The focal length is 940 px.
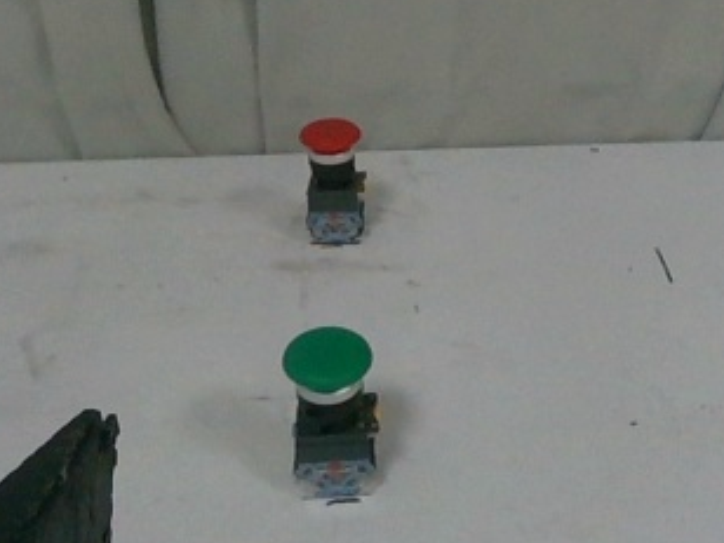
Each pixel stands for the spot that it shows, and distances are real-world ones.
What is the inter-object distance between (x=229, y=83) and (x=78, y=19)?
11.0 centimetres

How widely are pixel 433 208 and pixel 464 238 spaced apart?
4.2 cm

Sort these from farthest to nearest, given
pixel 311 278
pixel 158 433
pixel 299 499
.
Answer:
pixel 311 278 → pixel 158 433 → pixel 299 499

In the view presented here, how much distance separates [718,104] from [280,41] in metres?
0.321

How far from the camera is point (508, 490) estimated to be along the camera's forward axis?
17.09 inches

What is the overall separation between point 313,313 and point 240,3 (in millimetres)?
223

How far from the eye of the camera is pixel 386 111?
67.9cm

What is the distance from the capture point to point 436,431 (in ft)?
1.530

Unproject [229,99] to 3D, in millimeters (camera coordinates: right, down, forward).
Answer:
(-96, -125, 672)

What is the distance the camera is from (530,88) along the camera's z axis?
26.20 inches

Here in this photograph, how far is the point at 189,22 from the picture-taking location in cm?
62.5

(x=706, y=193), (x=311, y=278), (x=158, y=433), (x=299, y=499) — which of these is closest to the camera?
(x=299, y=499)

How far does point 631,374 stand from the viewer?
49.2 cm

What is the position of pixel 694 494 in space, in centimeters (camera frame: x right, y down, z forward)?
(15.1, 10.0, 42.7)

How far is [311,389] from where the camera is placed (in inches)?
15.05

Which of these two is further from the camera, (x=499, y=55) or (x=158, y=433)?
(x=499, y=55)

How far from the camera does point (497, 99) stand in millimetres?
672

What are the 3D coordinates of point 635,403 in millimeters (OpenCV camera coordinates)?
(139, 66, 476)

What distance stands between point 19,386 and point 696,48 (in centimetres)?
49.1

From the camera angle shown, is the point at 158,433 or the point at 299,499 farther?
the point at 158,433

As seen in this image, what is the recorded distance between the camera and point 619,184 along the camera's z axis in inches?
25.69

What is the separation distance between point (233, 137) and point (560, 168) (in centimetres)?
24.2

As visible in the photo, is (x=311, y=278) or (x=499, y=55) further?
(x=499, y=55)
